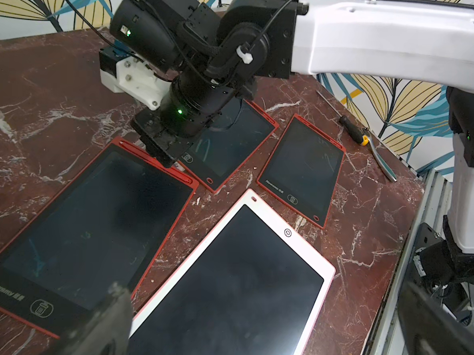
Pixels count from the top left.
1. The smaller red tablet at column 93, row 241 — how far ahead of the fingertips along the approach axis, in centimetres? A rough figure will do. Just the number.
18
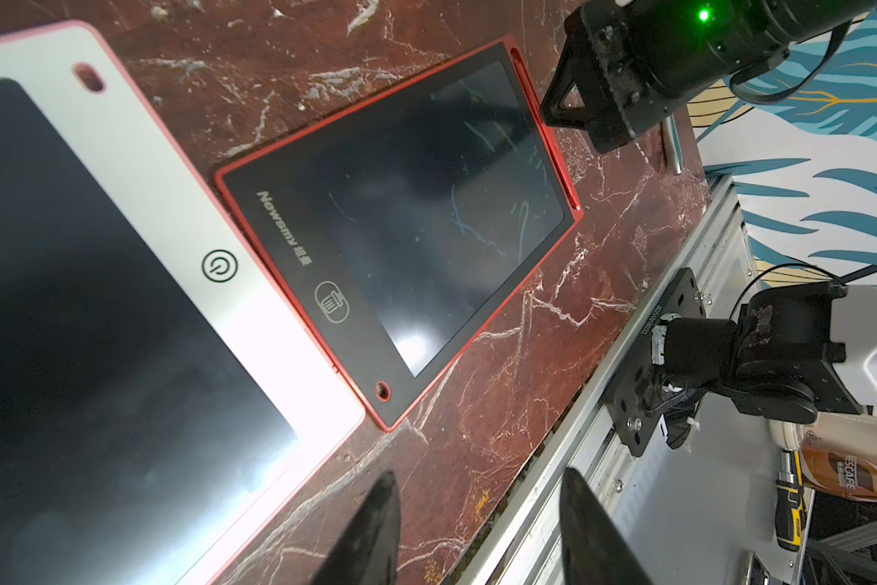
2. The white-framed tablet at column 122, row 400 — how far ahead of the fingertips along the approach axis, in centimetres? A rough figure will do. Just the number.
5
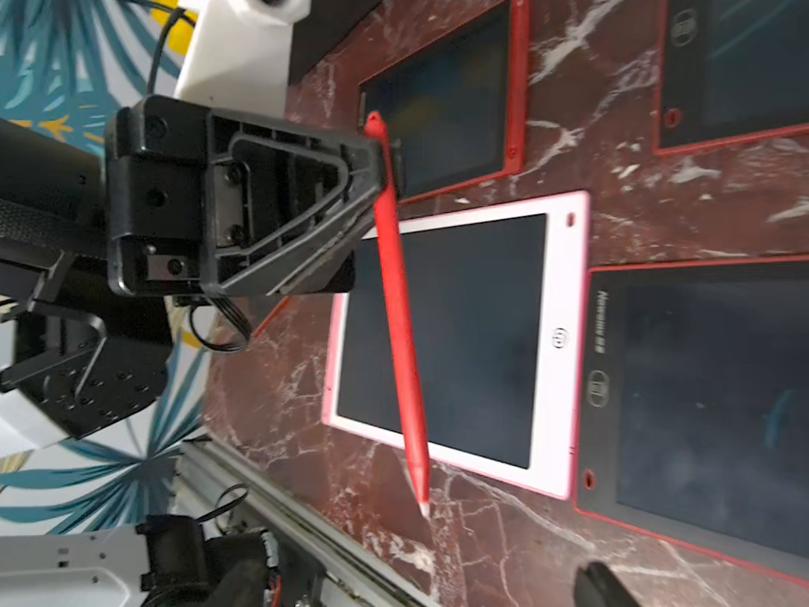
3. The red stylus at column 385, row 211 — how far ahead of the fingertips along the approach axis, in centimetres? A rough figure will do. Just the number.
9
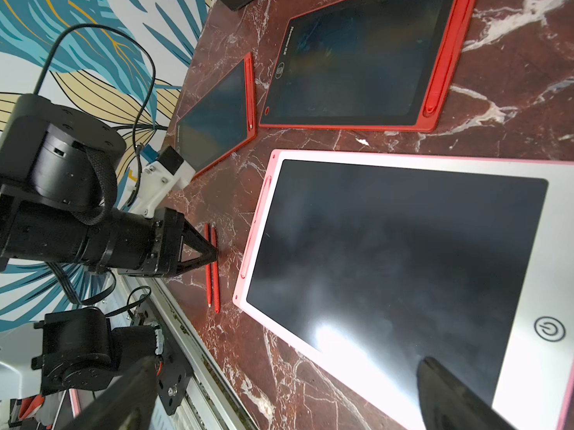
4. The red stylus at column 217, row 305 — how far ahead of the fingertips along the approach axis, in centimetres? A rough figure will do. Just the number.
20
